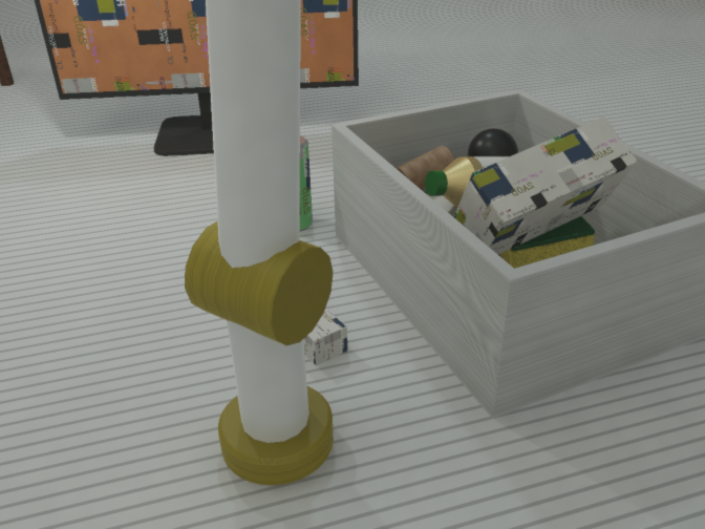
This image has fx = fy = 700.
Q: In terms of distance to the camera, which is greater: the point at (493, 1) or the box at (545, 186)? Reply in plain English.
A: It would be the point at (493, 1).
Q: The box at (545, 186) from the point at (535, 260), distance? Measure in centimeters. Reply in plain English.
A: They're about 12.0cm apart.
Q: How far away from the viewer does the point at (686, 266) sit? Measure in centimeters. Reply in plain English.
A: Depth: 71.2cm.
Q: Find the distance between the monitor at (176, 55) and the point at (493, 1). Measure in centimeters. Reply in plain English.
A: It's about 130.0cm.
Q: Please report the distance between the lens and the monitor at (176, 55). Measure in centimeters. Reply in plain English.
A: Roughly 122.9cm.
